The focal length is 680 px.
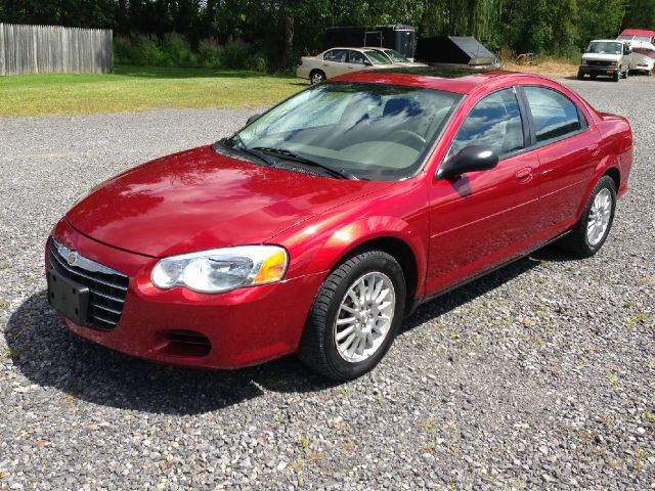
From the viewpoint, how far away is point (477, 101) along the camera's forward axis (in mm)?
4434

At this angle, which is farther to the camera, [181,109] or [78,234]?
[181,109]

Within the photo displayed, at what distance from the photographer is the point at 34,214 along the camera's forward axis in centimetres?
664

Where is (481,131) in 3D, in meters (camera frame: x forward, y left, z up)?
(4.42, -1.00, 0.74)

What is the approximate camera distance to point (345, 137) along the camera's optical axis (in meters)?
4.27

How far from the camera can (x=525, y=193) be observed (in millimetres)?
4652

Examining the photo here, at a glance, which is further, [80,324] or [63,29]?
[63,29]

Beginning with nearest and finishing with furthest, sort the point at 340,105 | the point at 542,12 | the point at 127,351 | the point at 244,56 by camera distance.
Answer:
the point at 127,351 < the point at 340,105 < the point at 244,56 < the point at 542,12

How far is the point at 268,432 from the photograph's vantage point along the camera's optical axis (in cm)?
319

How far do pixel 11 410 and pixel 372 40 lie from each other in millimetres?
29149

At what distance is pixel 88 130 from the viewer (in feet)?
40.4

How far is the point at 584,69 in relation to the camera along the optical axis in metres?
31.6

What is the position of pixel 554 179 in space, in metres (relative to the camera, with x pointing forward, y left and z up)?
(4.96, -1.65, 0.48)

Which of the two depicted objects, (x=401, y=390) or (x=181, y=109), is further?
(x=181, y=109)

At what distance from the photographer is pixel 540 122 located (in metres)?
4.99

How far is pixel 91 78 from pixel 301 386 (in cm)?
2495

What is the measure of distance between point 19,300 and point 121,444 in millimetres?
1920

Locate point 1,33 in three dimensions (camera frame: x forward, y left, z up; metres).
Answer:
(24.59, 11.78, 7.68)

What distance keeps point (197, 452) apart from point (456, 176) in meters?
2.18

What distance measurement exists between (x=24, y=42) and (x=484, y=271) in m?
25.5

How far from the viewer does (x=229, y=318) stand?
3.09 meters

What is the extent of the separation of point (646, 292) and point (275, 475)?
11.8ft

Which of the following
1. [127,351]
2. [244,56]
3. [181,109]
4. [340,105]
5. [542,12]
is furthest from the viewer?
[542,12]
